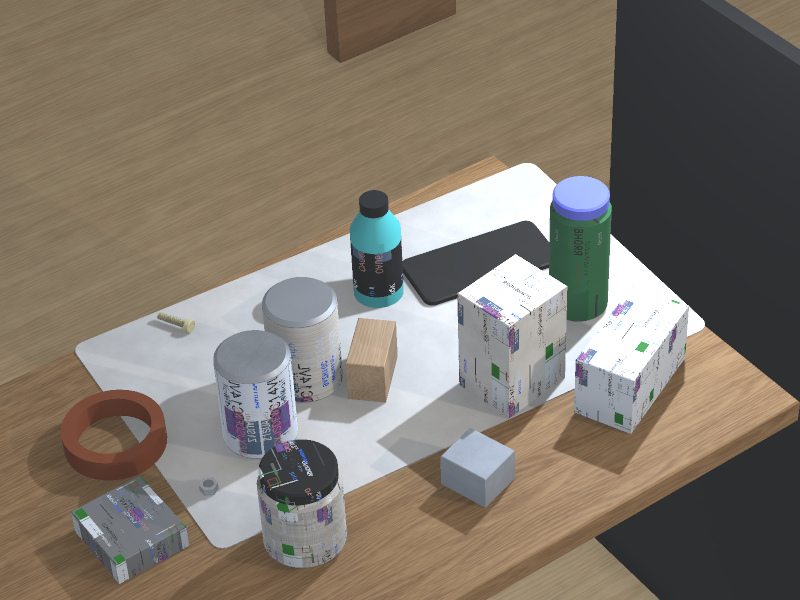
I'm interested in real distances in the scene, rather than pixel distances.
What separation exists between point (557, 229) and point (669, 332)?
0.155 m

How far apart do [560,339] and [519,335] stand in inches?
2.90

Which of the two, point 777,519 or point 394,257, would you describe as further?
point 777,519

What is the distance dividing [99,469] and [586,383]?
0.479m

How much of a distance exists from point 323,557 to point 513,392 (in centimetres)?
26.5

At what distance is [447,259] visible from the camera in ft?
7.221

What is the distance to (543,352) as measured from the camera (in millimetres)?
2015

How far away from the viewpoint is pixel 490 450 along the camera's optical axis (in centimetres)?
194.5

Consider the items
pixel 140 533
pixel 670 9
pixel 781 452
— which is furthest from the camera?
pixel 781 452

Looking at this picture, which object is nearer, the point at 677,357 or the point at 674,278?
the point at 677,357

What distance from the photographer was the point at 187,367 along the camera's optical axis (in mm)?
2101

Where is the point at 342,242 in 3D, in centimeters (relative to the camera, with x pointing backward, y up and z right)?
(-224.1, 6.3, -6.3)

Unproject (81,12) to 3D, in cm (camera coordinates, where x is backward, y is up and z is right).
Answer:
(-403.5, 56.6, -62.7)

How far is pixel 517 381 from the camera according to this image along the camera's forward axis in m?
2.006

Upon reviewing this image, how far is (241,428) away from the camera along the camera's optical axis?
6.464 feet

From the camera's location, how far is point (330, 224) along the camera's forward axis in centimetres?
351.7

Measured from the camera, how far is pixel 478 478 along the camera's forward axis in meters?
1.922
